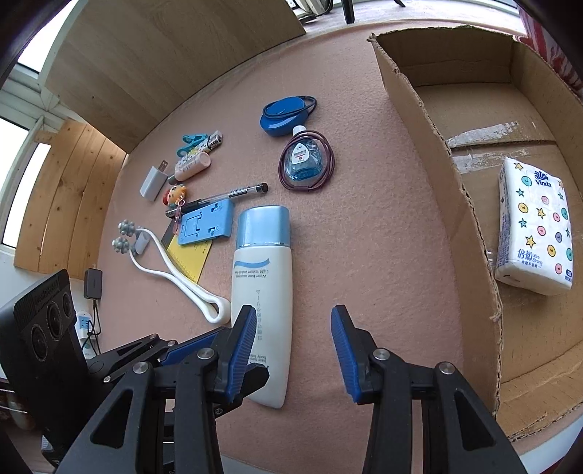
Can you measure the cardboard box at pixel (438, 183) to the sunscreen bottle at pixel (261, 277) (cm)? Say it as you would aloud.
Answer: twelve centimetres
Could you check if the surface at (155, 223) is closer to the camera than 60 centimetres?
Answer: yes
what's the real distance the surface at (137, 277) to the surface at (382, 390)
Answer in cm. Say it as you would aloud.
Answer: thirty-four centimetres
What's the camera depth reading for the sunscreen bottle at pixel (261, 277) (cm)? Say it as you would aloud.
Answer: fourteen centimetres
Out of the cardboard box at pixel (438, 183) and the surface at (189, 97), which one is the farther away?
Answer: the surface at (189, 97)
